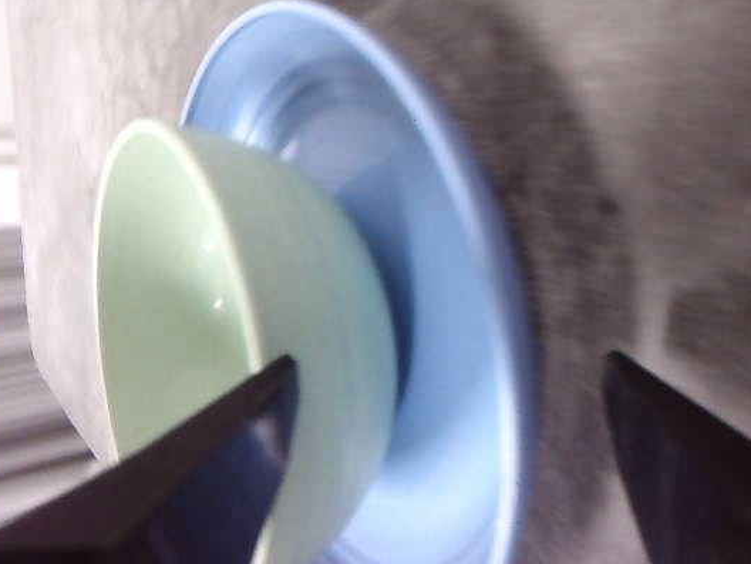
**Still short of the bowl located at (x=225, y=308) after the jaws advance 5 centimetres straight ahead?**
Yes.

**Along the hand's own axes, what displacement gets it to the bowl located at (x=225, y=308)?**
Using the gripper's own axes, the move from the fingertips to the bowl located at (x=225, y=308) is 8.4 centimetres to the left, 4.6 centimetres down and 10.8 centimetres forward.

